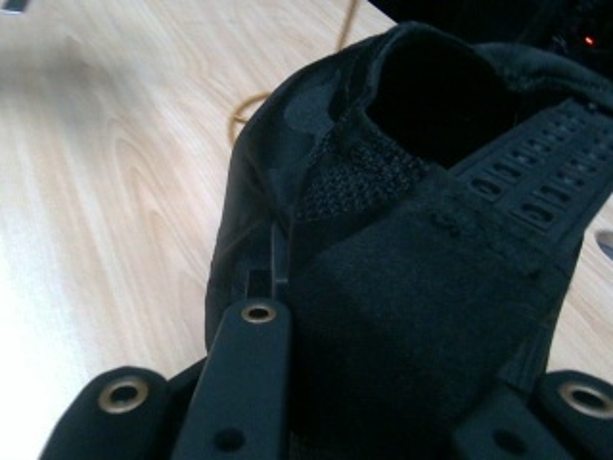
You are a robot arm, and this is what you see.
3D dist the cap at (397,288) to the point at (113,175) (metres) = 0.305
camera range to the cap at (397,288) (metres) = 0.068
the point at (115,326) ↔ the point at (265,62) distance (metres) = 0.363
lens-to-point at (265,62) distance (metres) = 0.489
